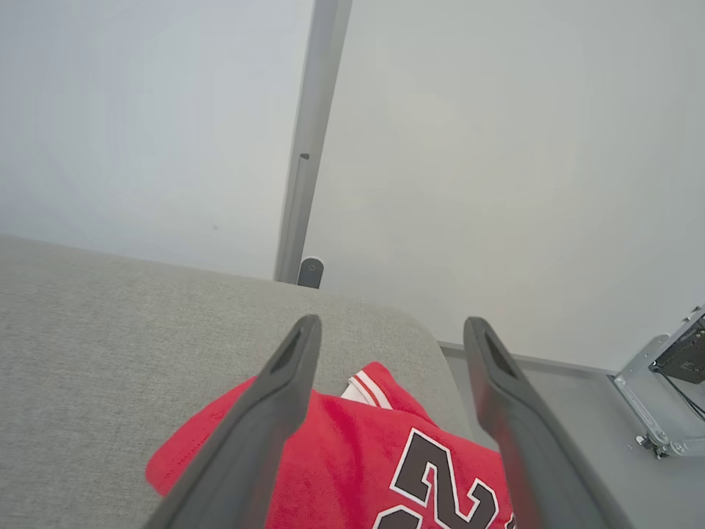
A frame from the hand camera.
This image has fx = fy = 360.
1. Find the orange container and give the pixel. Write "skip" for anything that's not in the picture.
skip
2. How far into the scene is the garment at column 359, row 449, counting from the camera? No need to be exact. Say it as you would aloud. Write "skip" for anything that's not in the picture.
twenty-five centimetres
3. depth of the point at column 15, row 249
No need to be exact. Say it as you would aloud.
thirty-seven centimetres
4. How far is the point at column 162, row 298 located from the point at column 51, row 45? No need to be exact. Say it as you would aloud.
thirty-four centimetres
